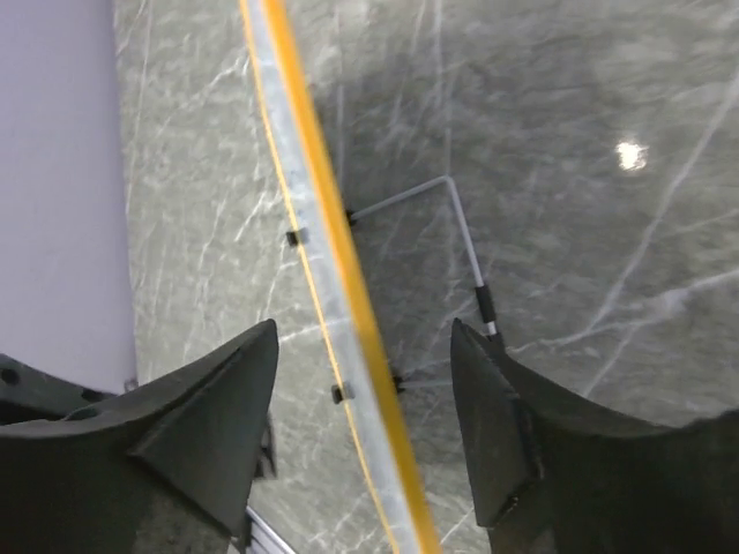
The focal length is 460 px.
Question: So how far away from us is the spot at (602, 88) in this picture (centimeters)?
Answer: 25.4

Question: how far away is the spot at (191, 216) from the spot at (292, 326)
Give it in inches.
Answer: 8.7

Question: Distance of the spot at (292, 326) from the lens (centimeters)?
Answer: 47.9

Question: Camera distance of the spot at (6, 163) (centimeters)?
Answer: 61.4

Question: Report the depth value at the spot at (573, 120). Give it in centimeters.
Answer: 26.7

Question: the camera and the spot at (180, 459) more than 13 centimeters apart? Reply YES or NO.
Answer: NO

